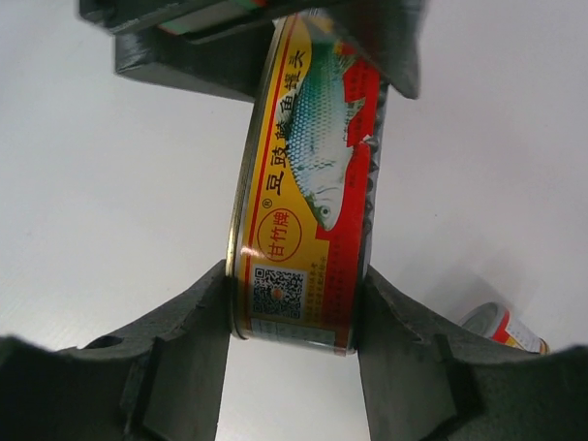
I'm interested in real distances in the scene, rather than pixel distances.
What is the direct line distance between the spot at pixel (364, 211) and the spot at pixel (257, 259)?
Roughly 3.7cm in a straight line.
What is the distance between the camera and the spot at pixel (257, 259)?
11.9cm from the camera.
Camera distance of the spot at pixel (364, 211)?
About 11.8cm from the camera.
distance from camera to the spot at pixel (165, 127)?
Approximately 34.5cm.
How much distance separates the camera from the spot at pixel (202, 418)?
Somewhere near 9.6cm.
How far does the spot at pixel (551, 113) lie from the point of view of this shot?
39.5cm or so.
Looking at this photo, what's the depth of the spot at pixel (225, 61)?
The depth is 13.5cm.
